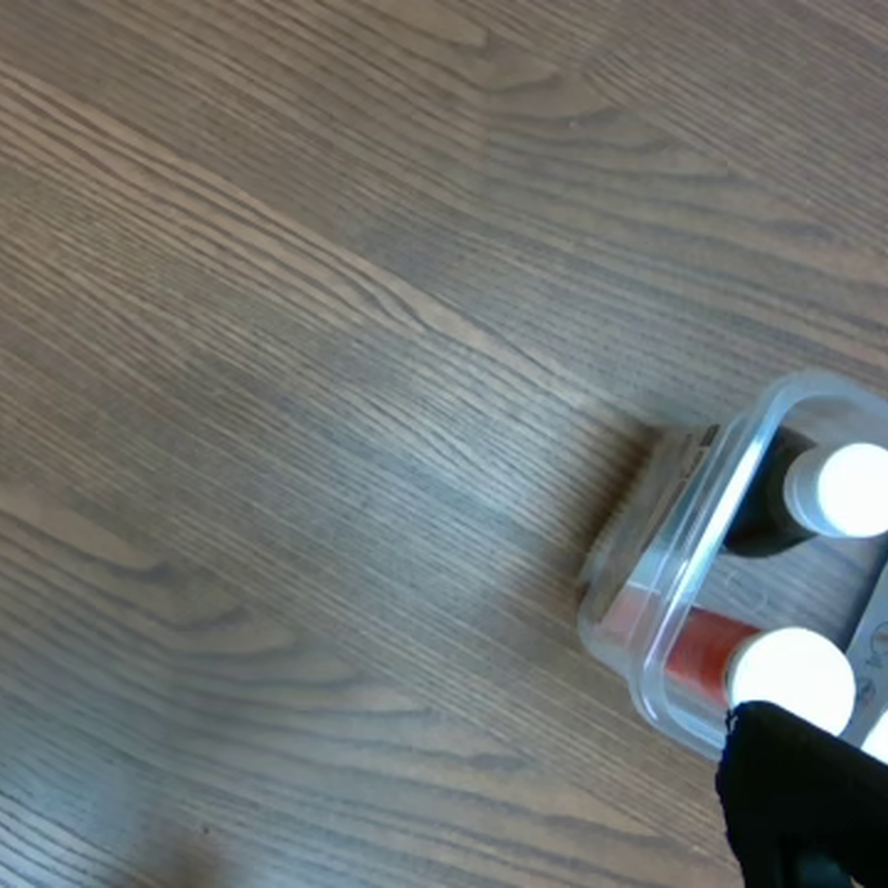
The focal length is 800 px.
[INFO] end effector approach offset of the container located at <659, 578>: 155 mm.
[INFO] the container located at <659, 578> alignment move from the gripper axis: 111 mm right; 89 mm down.
